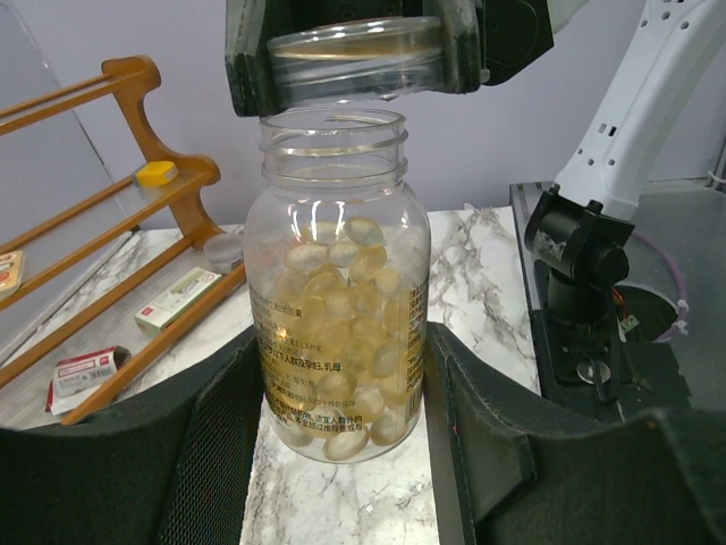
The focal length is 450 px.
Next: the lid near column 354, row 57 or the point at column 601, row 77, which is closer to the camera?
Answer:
the lid near column 354, row 57
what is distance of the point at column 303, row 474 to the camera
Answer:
40.8 centimetres
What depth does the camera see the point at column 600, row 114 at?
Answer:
38.8 centimetres
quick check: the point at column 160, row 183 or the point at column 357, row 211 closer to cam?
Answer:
the point at column 357, row 211
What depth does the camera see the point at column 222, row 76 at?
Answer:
70.0 centimetres
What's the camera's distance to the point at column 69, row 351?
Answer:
60.0 centimetres
